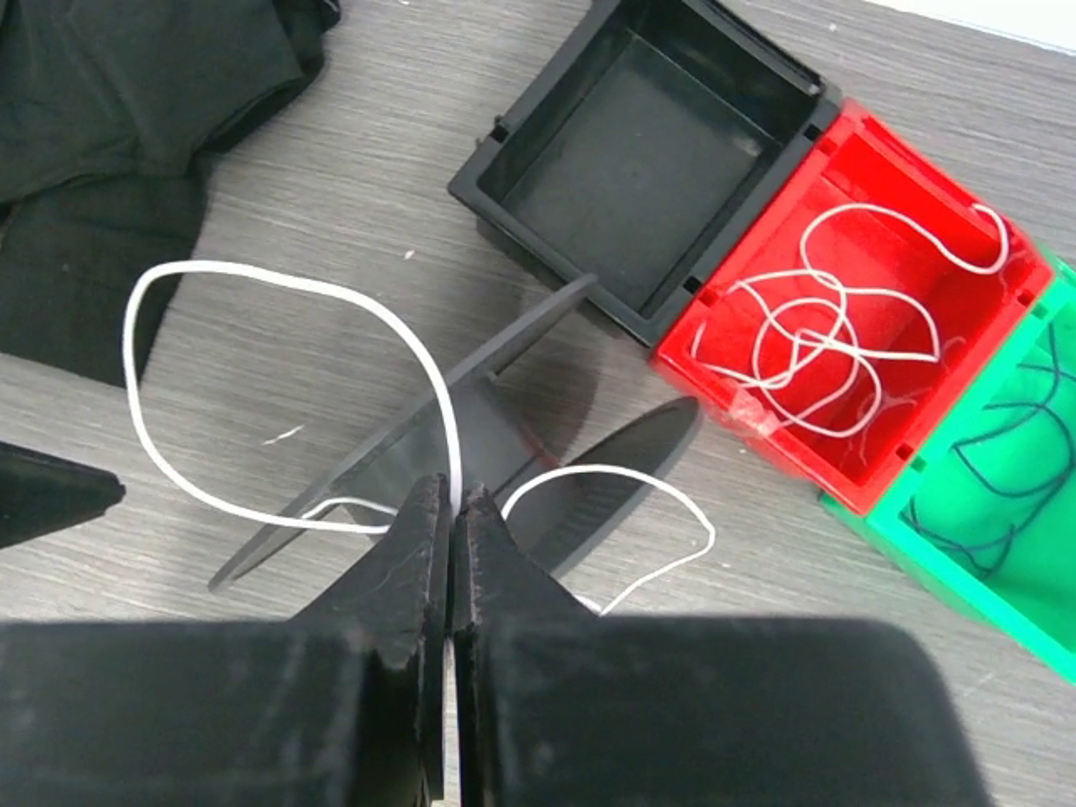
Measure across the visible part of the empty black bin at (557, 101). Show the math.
Actual span ≈ 11.8 cm
Opposite edges: (546, 65), (748, 224)
Apparent span = √((748 - 546)² + (224 - 65)²) = 257 px
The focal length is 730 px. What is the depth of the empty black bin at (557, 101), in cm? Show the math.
Distance = focal length · actual span / apparent span = 730 · 11.8 / 257 = 33.5 cm
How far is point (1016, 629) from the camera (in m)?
0.321
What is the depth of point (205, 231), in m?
0.412
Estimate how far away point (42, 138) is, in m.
0.394
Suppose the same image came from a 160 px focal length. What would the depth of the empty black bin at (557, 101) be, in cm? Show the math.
Distance = focal length · actual span / apparent span = 160 · 11.8 / 257 = 7.3 cm
